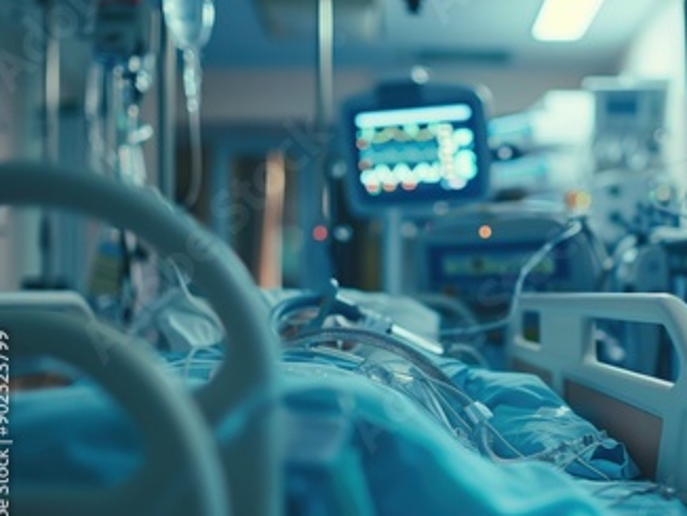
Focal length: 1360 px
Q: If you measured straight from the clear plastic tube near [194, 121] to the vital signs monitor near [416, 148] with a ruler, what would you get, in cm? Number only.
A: 53.2
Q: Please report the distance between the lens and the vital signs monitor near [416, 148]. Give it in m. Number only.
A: 3.278
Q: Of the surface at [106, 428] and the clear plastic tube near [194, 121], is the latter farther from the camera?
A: Yes.
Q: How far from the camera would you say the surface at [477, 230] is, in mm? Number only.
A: 3230
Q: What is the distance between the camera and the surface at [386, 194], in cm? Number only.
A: 335.8
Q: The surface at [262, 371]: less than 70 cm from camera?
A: No.
